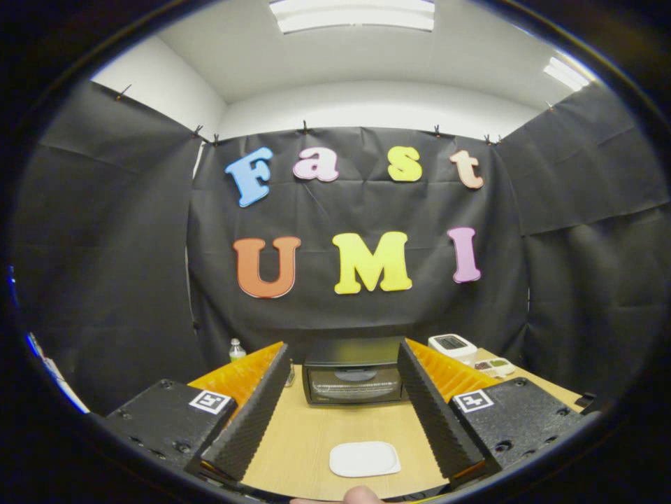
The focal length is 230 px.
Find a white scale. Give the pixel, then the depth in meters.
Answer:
(453,345), 0.634 meters

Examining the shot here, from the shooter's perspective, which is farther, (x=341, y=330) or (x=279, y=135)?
(x=279, y=135)

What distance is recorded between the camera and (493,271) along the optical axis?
0.98 metres

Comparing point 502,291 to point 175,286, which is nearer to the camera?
point 175,286

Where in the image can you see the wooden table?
[305, 441]

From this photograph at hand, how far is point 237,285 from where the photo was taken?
978 millimetres

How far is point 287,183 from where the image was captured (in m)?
1.07

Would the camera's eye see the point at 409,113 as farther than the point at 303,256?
Yes

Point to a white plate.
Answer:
[365,458]

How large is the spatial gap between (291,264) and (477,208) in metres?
1.04

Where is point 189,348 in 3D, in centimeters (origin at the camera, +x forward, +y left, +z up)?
(80.1, 70.1, -51.7)

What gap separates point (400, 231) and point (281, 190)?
0.63 meters

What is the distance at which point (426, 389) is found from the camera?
81 mm

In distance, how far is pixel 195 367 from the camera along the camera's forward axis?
0.78 meters

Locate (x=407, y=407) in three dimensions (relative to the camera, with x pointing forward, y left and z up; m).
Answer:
(0.486, -0.206, -0.531)

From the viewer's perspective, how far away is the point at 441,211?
1.05 metres

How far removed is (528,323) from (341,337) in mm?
1114

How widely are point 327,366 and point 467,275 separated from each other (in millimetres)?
836

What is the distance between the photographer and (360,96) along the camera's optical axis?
4.923 feet

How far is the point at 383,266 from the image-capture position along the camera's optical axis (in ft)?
3.29

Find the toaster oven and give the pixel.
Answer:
[354, 373]

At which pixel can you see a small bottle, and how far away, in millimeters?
(236, 350), 634 millimeters
